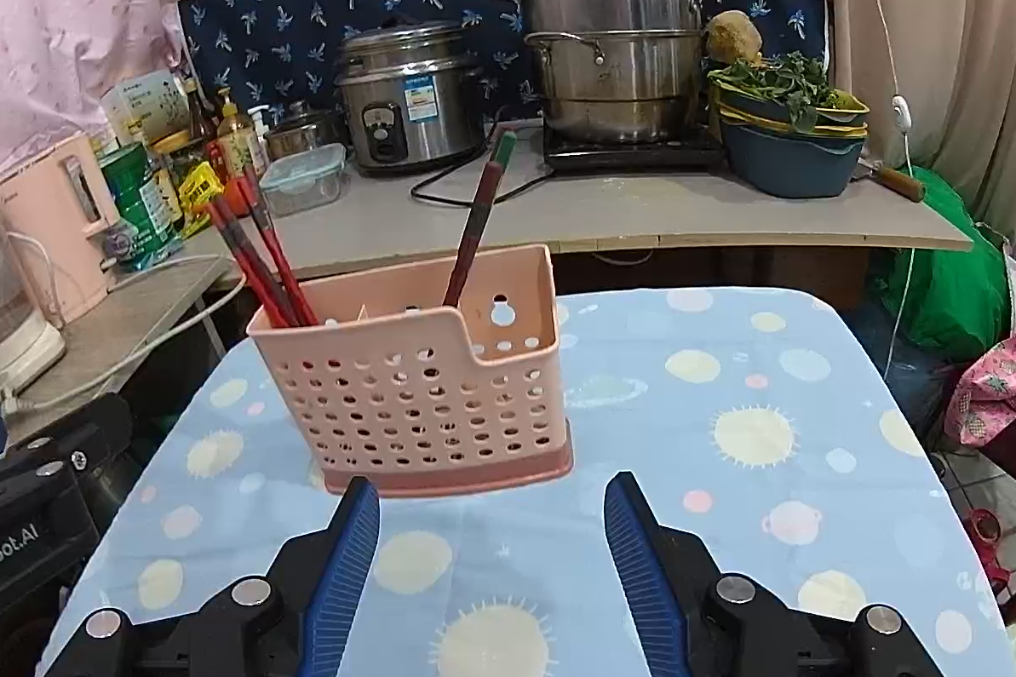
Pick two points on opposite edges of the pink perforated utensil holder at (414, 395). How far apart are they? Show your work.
Actual span ≈ 16.1 cm
Edge pixels: (394, 266), (429, 494)
Span in the image = √((429 - 394)² + (494 - 266)²) = 231 px
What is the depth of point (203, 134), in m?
0.942
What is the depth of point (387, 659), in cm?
26.6
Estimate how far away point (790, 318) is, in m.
0.465
